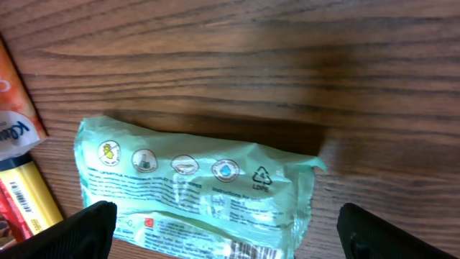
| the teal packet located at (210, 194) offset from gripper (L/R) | Left: 0.8 centimetres. |
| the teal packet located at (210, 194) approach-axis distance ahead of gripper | 1.5 centimetres. |
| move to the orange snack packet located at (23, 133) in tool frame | Left: 13.2 centimetres, then up: 0.7 centimetres, then forward: 6.1 centimetres. |
